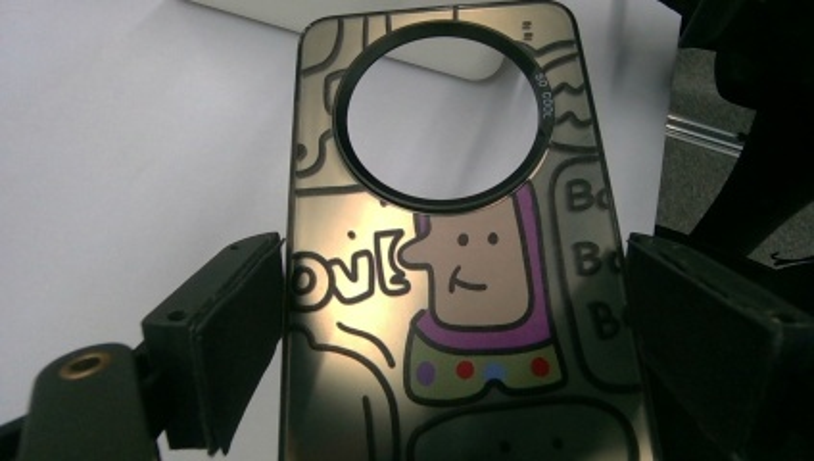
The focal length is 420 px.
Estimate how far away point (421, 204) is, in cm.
9.3
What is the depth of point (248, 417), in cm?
17.6
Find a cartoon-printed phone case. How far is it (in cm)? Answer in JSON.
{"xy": [459, 352], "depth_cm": 8.2}
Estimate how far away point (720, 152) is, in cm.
110.4
